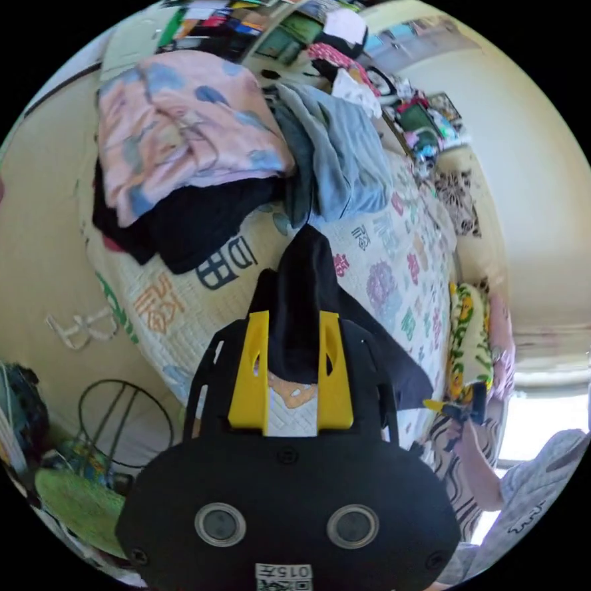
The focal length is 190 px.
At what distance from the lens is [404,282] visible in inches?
17.52

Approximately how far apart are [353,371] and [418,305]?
539 millimetres

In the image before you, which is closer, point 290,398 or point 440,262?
point 290,398

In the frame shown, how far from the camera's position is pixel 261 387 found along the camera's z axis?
0.231 ft

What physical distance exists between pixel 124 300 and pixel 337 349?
205mm

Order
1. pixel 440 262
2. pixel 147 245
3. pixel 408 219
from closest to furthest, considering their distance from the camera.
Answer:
pixel 147 245 → pixel 408 219 → pixel 440 262

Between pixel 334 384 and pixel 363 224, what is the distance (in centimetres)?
35.3

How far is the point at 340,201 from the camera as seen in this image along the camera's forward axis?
18.8 cm

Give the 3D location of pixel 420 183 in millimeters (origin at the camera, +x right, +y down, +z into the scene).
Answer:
(707, -650, 817)

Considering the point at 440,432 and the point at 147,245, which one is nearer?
the point at 147,245

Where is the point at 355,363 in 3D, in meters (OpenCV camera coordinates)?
(0.028, 0.031, 0.080)

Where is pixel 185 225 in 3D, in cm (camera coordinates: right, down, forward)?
(-9.0, -5.8, 13.2)

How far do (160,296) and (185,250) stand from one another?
0.183ft

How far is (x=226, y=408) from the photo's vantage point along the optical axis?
0.197ft

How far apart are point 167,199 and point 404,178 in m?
0.938

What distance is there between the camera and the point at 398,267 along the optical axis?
1.421 ft

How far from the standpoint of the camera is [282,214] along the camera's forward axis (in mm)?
244

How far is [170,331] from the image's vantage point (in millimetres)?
161

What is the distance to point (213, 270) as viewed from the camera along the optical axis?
0.577ft

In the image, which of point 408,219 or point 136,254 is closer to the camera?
point 136,254

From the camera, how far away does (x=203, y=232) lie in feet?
0.480

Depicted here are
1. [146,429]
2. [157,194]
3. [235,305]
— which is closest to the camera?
[157,194]

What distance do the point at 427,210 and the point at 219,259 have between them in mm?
1115
